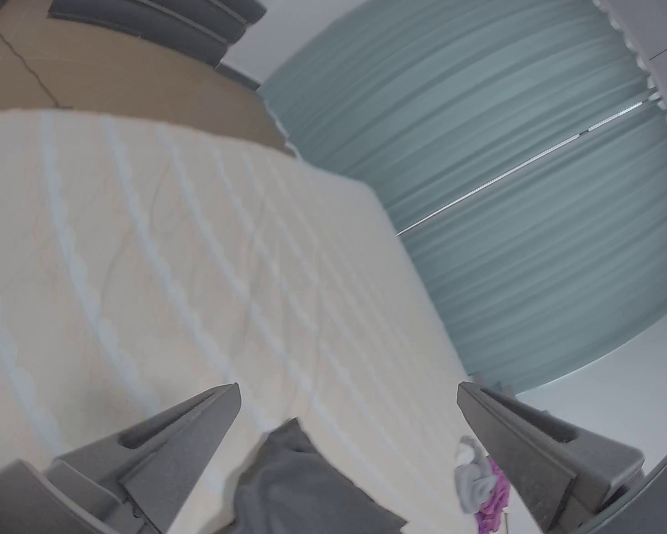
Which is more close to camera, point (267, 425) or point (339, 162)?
point (267, 425)
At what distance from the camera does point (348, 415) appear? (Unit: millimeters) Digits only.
312
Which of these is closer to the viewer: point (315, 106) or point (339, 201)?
point (339, 201)
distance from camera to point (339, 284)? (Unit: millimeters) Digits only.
480
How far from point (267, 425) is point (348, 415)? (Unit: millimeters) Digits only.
147
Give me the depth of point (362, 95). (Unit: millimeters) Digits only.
1428
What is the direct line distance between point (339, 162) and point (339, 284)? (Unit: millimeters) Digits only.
1384
